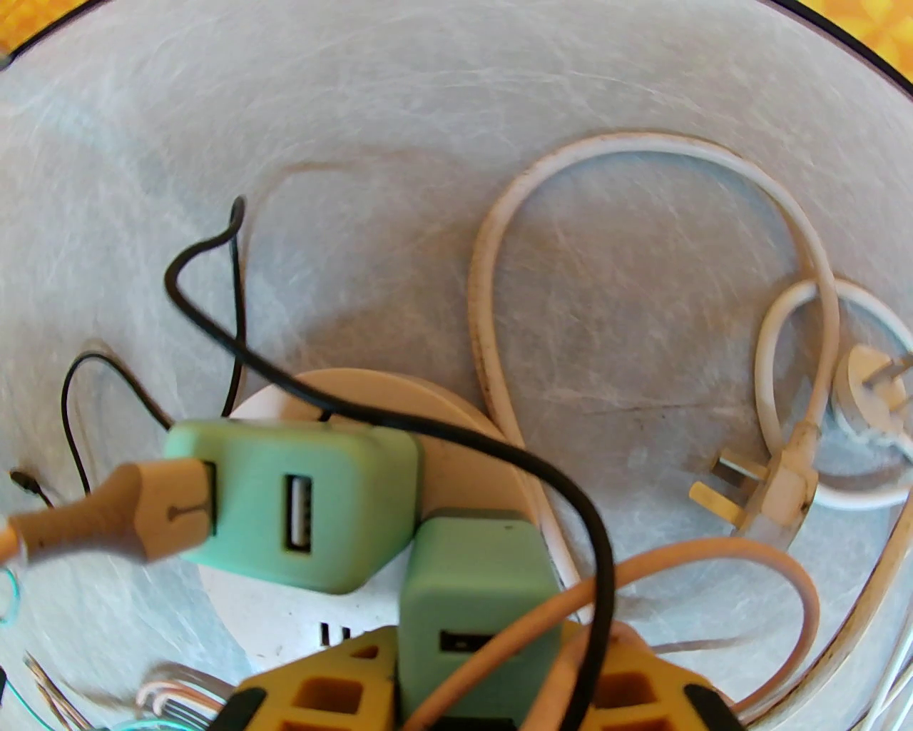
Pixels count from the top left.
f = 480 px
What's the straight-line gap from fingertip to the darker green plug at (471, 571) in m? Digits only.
0.03
